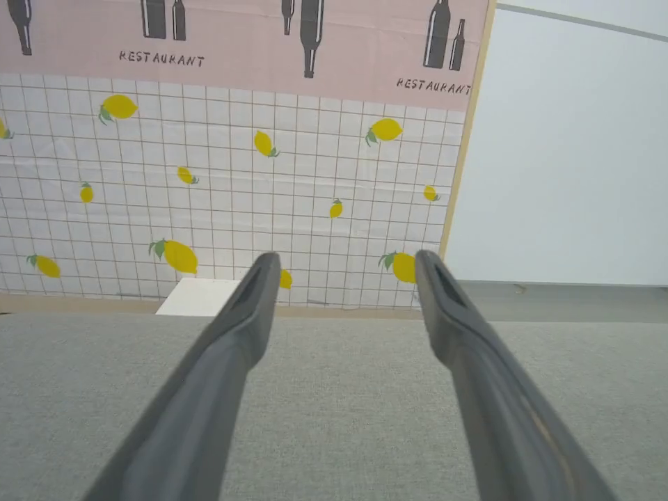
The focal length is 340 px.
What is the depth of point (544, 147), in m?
1.027
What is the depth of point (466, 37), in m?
0.748
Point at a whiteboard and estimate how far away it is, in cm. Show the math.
Pixel: (624, 119)
Edges: (592, 283), (642, 38)
Apparent size = sqrt((642 - 592)^2 + (283 - 38)^2) = 250 px
Physical size: about 79.1 cm
Depth = focal length * physical size / apparent size = 340 * 79.1 / 250 = 107.6 cm
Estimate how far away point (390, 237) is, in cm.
90.0
